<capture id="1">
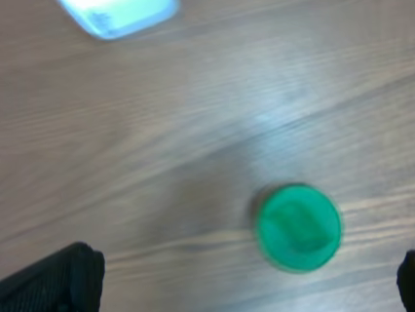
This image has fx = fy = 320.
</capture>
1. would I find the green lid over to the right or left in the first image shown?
Right
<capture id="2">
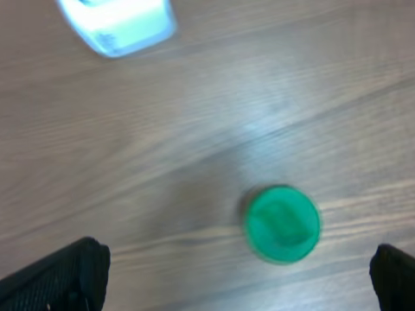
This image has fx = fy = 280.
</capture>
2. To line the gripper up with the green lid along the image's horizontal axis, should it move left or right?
Right
